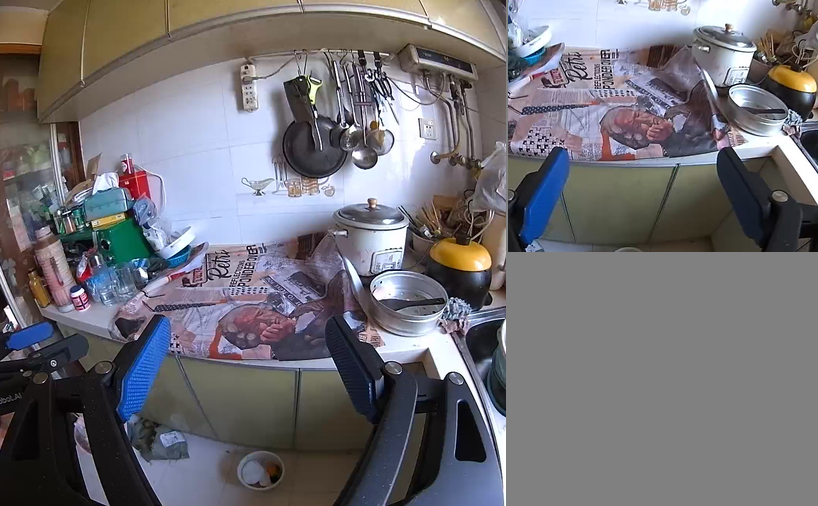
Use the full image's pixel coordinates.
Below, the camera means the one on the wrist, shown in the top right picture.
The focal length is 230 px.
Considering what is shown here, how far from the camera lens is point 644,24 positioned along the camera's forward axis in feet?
2.889

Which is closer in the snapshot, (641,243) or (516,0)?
(516,0)

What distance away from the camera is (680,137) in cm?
60.0

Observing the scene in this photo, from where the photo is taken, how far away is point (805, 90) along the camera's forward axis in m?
0.724

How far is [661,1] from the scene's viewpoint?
830 millimetres

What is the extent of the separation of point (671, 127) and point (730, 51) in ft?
1.092

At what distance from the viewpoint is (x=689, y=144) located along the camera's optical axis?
58.6 centimetres

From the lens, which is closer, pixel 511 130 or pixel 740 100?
pixel 511 130

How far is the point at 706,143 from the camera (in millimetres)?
594

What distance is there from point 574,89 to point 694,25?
592 mm

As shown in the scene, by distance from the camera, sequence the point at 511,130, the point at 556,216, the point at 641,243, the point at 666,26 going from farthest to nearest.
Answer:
the point at 641,243 → the point at 666,26 → the point at 556,216 → the point at 511,130

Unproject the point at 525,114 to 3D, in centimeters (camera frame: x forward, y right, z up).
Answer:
(54.0, -37.8, 1.9)

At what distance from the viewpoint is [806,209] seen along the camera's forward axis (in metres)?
0.075

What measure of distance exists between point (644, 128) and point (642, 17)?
521 millimetres

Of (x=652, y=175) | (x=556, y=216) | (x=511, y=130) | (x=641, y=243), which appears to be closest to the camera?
(x=511, y=130)

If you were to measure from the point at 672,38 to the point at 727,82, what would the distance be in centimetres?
34.6

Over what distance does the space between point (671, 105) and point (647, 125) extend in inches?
5.35

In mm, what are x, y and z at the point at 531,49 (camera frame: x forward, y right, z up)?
(680, -476, 262)

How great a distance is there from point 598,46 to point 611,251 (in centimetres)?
97.3

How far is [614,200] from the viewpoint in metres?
0.693

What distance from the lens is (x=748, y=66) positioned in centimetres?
77.4

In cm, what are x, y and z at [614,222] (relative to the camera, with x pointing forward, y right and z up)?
(79.8, -17.7, -37.5)

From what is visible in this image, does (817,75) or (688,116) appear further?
(817,75)
